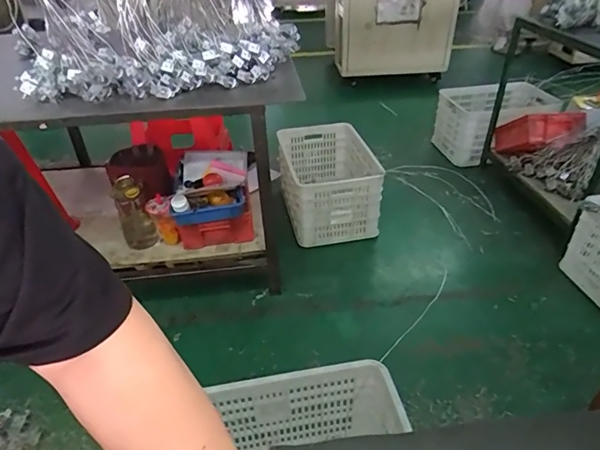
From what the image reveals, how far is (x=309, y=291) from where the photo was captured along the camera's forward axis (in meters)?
1.50

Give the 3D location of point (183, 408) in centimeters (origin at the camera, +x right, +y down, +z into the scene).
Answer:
(-8.0, 12.7, 29.7)

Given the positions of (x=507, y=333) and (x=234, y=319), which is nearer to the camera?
(x=507, y=333)

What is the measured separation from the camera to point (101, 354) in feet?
0.96

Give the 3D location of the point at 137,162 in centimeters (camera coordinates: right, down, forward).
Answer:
(-58.0, -22.3, 153.9)

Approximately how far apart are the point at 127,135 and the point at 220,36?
104.8cm

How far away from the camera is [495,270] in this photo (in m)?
1.70

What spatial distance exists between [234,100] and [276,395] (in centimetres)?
74.9

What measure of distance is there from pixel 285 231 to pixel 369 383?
0.78 m

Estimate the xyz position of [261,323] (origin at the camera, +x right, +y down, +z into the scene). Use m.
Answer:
(-0.130, 0.335, 1.463)

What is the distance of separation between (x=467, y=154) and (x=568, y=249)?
31.26 inches

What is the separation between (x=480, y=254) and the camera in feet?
5.75

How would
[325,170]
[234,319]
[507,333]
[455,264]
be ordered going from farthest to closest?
1. [325,170]
2. [455,264]
3. [234,319]
4. [507,333]

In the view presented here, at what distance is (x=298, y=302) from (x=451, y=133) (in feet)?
4.28

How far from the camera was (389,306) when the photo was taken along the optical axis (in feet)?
4.68

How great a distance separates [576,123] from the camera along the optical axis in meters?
1.89

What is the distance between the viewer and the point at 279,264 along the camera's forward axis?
1.55 metres

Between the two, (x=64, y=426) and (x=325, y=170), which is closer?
(x=64, y=426)

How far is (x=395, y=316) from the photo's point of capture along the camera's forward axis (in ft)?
4.63

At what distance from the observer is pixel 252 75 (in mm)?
1174

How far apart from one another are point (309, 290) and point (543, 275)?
863mm

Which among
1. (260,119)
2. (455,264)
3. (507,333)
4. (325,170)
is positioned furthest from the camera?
(325,170)
